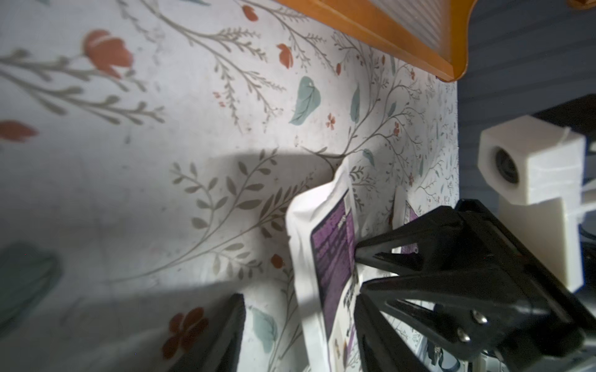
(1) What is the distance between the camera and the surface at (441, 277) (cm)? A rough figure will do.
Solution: 13
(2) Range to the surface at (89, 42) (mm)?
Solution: 61
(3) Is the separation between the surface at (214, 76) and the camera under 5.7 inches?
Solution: Yes.
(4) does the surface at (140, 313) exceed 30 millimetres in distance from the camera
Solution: Yes.
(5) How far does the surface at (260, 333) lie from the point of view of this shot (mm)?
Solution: 107
